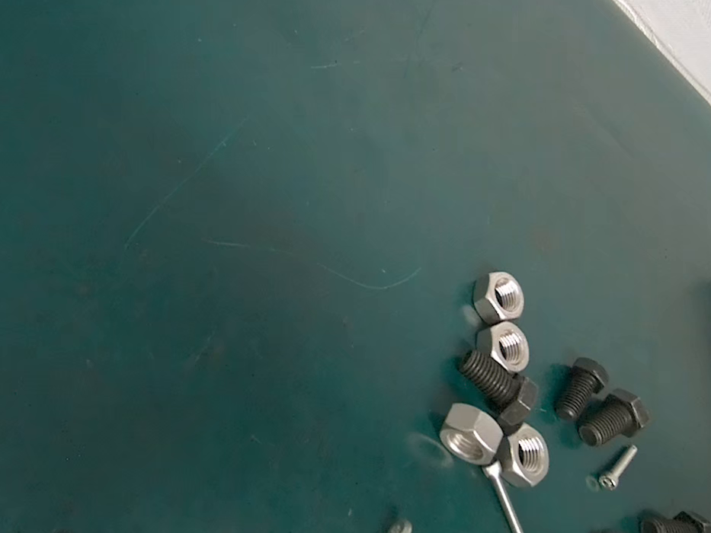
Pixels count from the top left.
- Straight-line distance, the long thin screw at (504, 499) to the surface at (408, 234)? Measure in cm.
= 12.5
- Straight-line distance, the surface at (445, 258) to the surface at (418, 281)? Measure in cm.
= 2.4
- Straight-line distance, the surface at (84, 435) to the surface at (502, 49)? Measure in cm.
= 33.4
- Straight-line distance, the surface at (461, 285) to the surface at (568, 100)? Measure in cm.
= 19.5
